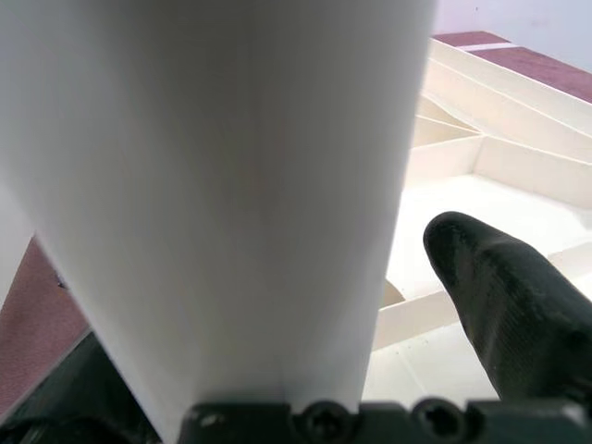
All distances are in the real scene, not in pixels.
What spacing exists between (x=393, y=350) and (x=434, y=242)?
8.9 centimetres

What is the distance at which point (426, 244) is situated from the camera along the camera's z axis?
0.329 ft

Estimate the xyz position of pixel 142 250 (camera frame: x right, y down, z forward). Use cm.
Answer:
(-2.0, 0.4, 4.9)

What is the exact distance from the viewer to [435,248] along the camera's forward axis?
95 mm

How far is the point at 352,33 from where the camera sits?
0.040 m

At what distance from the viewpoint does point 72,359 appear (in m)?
0.065

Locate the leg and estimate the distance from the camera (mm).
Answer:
(223, 185), 45 mm

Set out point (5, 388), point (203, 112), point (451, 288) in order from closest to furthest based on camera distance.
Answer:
point (203, 112), point (451, 288), point (5, 388)

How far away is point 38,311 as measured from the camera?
0.618ft

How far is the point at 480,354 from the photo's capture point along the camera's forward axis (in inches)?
3.05

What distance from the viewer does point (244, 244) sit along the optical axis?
0.162ft

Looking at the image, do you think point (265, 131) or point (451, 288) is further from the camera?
point (451, 288)

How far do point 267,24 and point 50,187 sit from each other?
0.111 ft

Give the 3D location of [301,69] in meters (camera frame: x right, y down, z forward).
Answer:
(0.000, -0.016, 0.040)

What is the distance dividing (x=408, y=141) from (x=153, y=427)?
7.0cm

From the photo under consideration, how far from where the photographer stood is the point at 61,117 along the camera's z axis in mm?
41

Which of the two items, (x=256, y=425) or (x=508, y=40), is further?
(x=508, y=40)
